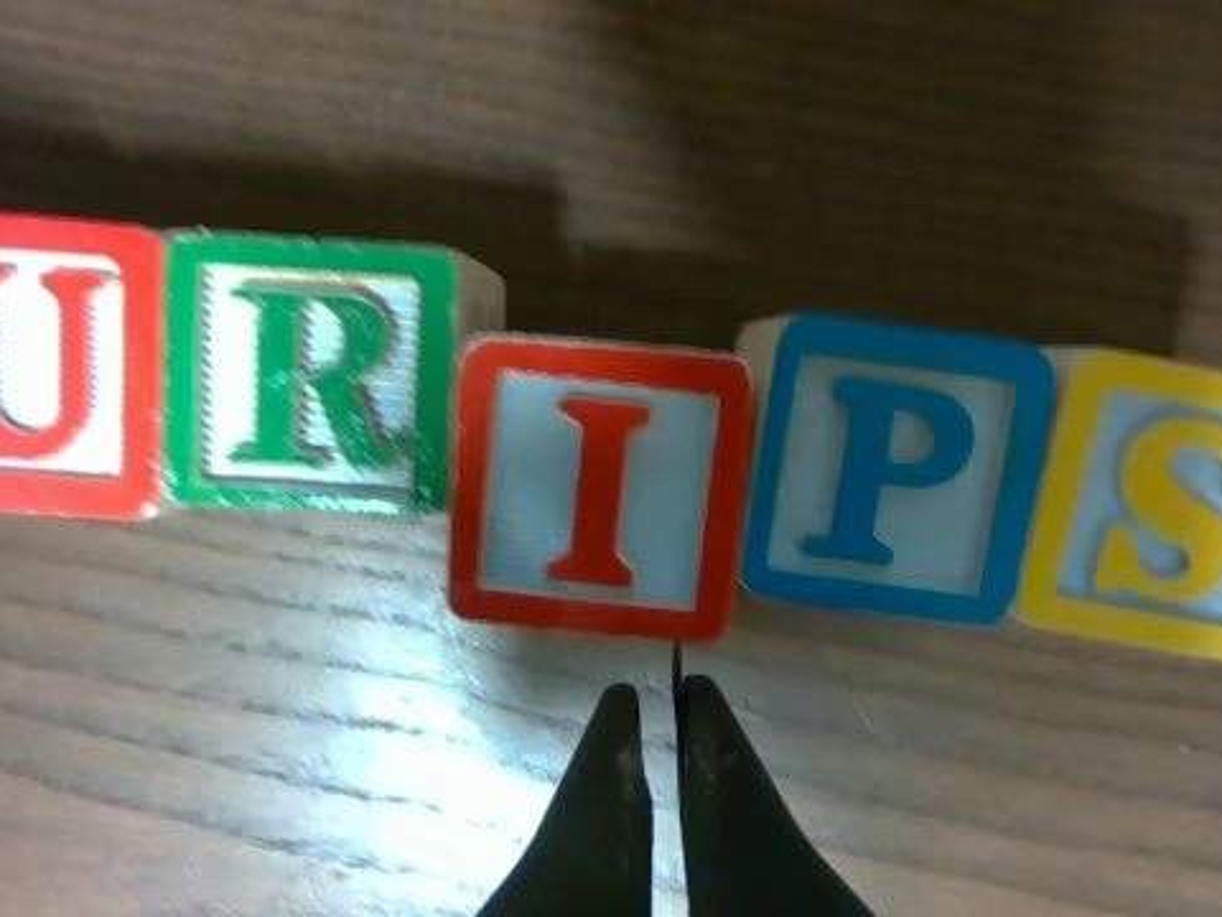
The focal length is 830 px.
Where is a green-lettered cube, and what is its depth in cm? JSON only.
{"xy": [319, 327], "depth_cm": 8.2}
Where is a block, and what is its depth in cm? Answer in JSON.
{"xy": [602, 424], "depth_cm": 8.2}
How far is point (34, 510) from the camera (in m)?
0.084
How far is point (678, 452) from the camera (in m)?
0.083
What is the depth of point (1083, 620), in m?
0.086
